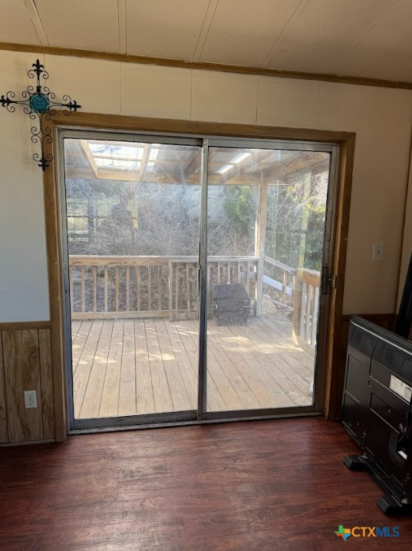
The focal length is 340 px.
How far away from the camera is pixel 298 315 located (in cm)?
259

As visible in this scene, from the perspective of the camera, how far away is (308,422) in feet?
8.29

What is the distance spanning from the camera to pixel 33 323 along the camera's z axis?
212 cm

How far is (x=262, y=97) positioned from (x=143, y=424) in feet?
7.74

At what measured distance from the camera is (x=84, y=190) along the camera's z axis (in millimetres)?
2180

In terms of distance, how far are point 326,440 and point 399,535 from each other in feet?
2.34

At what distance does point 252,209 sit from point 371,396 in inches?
55.5

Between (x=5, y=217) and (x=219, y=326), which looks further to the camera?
(x=219, y=326)

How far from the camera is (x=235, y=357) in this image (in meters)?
2.58

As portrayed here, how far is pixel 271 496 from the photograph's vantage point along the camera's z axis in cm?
183

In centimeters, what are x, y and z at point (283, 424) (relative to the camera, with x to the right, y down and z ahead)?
(57, 109, 249)

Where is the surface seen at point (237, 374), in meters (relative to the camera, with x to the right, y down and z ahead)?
(0.24, 0.76, 2.61)

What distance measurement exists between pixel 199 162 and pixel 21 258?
1273 millimetres

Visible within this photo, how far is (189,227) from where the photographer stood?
2.31 metres

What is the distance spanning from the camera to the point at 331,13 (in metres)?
1.58

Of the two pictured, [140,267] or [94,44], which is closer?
[94,44]

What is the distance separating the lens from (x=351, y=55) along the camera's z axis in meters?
1.96

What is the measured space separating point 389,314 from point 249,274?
3.63 ft

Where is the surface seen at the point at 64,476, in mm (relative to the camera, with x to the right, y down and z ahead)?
(-809, 1148, 1939)

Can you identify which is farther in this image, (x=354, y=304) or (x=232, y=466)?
(x=354, y=304)

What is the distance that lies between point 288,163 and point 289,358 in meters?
1.47
